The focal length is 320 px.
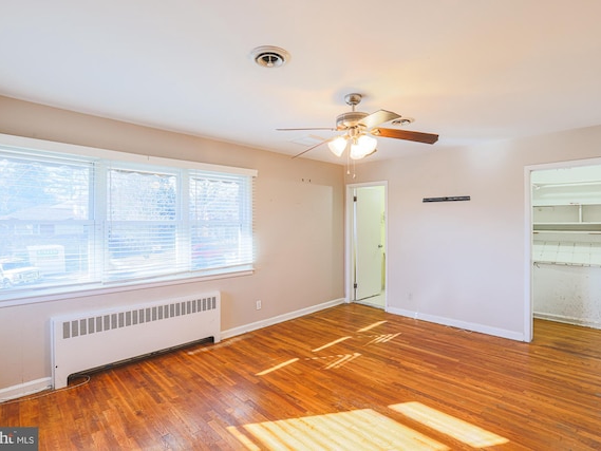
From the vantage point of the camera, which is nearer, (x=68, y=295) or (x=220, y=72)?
(x=220, y=72)

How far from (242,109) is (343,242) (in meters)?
3.36

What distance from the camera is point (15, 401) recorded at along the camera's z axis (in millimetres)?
2532

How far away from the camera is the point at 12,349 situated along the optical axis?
260 centimetres

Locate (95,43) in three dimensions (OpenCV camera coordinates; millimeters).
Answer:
(-1165, -1034, 1809)

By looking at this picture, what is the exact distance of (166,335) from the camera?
3.40 meters

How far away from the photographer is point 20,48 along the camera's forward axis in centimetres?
186

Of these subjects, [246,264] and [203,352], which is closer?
[203,352]

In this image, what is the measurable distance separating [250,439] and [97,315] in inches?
73.6

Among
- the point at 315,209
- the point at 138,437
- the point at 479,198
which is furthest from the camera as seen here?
the point at 315,209

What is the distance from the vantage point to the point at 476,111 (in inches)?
112

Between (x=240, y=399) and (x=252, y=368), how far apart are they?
0.56 meters

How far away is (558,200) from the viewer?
15.0 feet

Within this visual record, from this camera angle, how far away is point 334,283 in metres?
5.45

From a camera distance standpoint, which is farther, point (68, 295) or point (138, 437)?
point (68, 295)

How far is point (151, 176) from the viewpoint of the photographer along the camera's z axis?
3.38 meters

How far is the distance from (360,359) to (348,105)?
2.53 meters

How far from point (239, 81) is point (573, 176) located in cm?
483

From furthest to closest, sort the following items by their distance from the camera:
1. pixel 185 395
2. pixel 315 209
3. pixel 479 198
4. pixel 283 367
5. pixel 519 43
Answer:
1. pixel 315 209
2. pixel 479 198
3. pixel 283 367
4. pixel 185 395
5. pixel 519 43

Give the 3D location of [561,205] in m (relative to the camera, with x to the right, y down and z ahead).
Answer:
(3.77, -0.29, 4.53)

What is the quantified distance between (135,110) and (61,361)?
2299 mm

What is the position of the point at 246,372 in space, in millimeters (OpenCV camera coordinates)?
(-518, 1418, 3058)

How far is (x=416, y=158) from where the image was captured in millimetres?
4672
